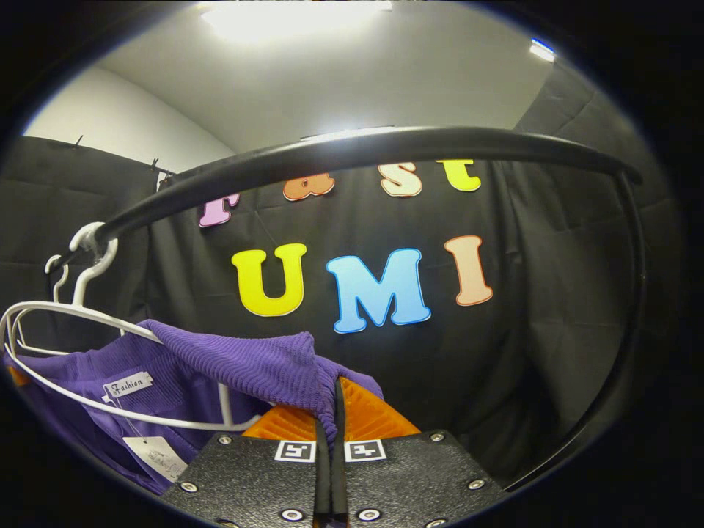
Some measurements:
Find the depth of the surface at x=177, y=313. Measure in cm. 84.7 centimeters.
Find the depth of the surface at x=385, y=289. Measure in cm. 85.7 centimeters.
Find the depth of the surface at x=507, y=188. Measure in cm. 86.6 centimeters.
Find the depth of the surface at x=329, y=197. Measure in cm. 97.3 centimeters.
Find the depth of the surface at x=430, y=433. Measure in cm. 6.4 centimeters.
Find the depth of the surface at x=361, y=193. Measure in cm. 95.9 centimeters.
